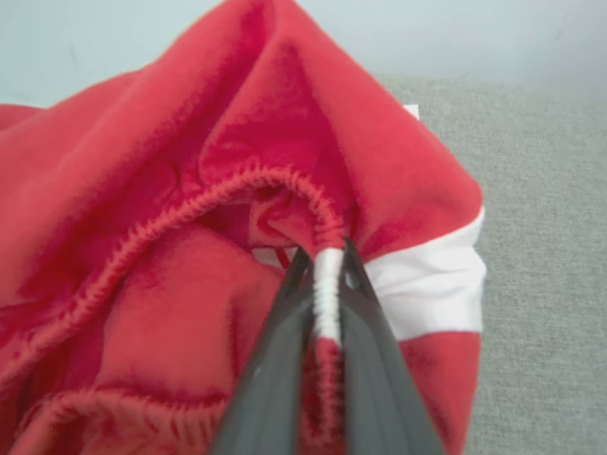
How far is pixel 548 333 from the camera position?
0.430 feet

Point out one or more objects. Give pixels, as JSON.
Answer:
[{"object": "garment", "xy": [86, 182]}]

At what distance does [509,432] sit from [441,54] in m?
0.380

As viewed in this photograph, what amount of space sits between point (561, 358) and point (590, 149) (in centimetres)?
13.9

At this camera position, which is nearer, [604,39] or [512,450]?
[512,450]

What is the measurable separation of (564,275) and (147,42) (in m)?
0.479

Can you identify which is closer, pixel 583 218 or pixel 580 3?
pixel 583 218

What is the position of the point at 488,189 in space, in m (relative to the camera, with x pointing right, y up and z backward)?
(0.097, 0.020, -0.172)

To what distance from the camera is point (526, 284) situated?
0.467 ft

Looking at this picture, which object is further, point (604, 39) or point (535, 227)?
point (604, 39)

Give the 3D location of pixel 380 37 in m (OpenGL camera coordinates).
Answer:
(0.087, 0.212, -0.363)

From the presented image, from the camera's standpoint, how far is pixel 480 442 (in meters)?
0.113

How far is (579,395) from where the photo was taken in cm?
11.8

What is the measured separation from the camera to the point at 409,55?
376mm

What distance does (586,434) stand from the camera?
0.112 metres

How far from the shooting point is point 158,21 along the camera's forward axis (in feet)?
1.274

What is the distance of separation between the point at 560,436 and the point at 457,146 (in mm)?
145

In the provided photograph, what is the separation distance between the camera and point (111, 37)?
16.26 inches
